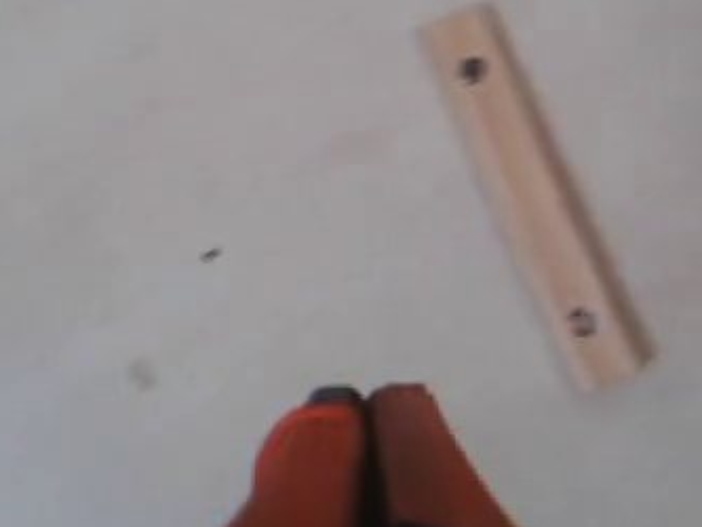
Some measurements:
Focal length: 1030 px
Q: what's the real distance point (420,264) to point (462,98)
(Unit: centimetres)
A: 4.8 cm
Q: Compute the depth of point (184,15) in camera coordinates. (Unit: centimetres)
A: 29.0 cm
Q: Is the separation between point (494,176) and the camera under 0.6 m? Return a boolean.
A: true
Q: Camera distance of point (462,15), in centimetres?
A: 28.6 cm
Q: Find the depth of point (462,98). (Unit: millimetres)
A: 285 mm
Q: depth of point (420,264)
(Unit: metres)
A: 0.282 m
